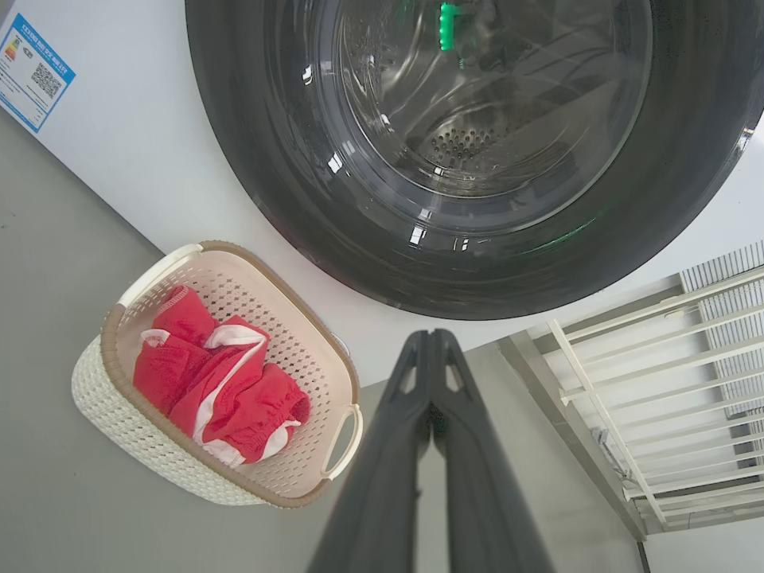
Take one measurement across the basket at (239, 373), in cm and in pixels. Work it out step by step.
Actual span ≈ 25.8 cm
Edge pixels: (156, 471), (302, 302)
Span in the image = √((302 − 156)² + (471 − 302)²) = 223 px
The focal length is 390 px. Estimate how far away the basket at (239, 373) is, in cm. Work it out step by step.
Depth = focal length × actual span / span in the image = 390 × 25.8 / 223 = 45.1 cm
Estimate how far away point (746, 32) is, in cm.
29.2
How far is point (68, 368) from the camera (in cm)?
40.6
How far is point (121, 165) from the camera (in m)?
0.446
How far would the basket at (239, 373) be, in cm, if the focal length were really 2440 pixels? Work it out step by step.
Depth = focal length × actual span / span in the image = 2440 × 25.8 / 223 = 282.3 cm
